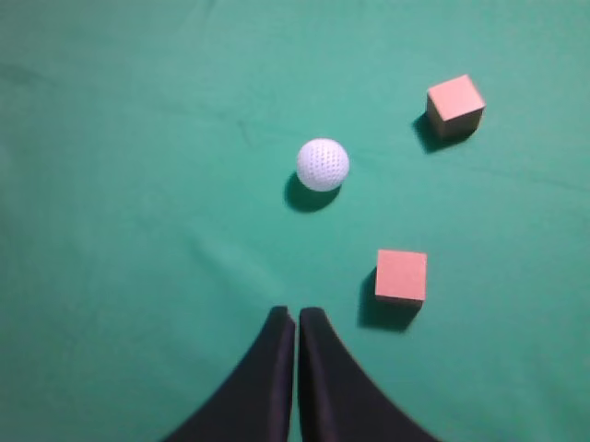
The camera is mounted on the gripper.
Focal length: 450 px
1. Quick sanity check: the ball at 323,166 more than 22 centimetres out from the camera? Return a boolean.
true
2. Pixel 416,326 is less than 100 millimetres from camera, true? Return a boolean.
false
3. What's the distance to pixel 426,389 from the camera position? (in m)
0.295 metres, roughly.
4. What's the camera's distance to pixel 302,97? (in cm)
Depth: 40.0 centimetres.
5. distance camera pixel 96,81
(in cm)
Approximately 45.7 centimetres.
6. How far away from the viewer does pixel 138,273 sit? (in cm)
Roughly 36.8 centimetres.
